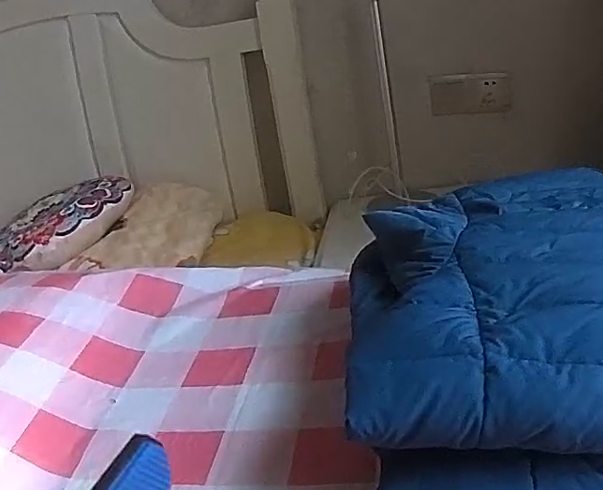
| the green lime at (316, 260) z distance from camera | no green lime in this image |
